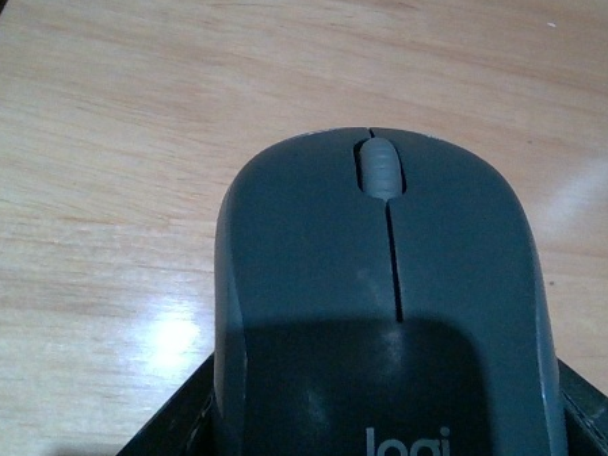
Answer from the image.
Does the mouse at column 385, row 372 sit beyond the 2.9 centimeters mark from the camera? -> Yes
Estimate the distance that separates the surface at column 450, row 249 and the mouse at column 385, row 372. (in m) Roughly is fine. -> My estimate is 0.02 meters.
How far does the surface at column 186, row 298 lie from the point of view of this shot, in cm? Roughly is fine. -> Roughly 12 centimeters from the viewpoint.
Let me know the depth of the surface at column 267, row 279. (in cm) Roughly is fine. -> That's 8 centimeters.
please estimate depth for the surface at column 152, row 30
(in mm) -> Estimated at 161 millimeters.
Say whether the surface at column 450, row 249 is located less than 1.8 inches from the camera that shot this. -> No
